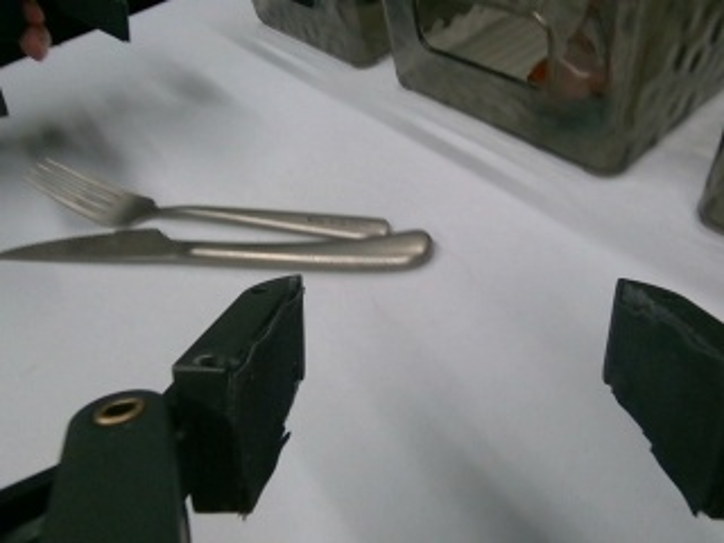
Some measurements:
(1) what depth is pixel (x=544, y=272) at
Solution: 17.8 centimeters
(2) Pixel (x=71, y=234) is further than pixel (x=406, y=388) by how much?
Solution: 10.8 centimeters
(3) What depth does the camera see pixel (x=53, y=388) at?
Solution: 20.4 centimeters
(4) From the camera, how far is pixel (x=652, y=121)?
Solution: 19.3 centimeters
